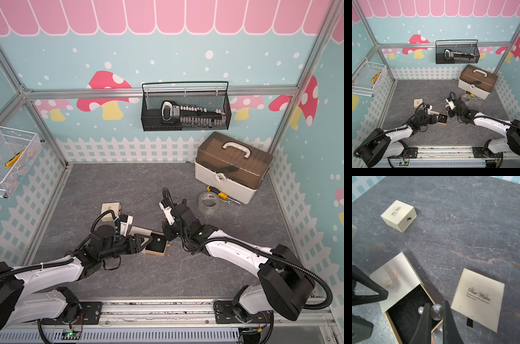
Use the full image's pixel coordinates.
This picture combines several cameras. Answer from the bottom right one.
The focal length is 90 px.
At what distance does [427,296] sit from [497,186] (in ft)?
1.37

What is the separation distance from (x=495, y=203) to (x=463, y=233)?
15.3 centimetres

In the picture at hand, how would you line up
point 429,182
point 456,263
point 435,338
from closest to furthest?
point 435,338 → point 456,263 → point 429,182

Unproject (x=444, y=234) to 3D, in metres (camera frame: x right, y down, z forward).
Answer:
(0.026, -0.071, 0.282)

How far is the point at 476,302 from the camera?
0.17 metres

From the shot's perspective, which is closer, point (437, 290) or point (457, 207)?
point (437, 290)

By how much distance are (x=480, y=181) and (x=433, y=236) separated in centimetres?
28.7

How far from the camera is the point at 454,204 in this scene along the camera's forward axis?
1.063 ft

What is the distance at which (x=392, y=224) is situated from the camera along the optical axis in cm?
29.8

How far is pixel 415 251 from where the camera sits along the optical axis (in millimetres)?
272

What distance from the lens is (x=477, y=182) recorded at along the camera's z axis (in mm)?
355

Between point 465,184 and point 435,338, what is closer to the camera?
point 435,338

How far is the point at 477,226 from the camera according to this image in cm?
28.0

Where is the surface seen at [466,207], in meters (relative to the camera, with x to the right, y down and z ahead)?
(0.101, -0.167, 0.314)

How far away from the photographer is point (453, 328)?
0.07 metres

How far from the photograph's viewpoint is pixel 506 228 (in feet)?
0.87
